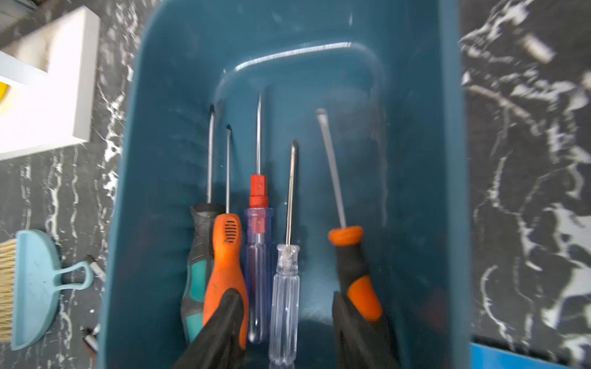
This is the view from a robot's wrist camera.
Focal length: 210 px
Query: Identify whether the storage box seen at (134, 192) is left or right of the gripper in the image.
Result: Left
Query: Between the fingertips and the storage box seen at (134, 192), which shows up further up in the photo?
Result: The storage box seen at (134, 192)
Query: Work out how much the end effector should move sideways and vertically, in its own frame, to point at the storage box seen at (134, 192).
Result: 3.7 in left, 1.1 in up
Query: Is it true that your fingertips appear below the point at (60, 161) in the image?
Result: Yes
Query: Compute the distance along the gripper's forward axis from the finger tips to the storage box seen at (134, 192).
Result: 1.9 in
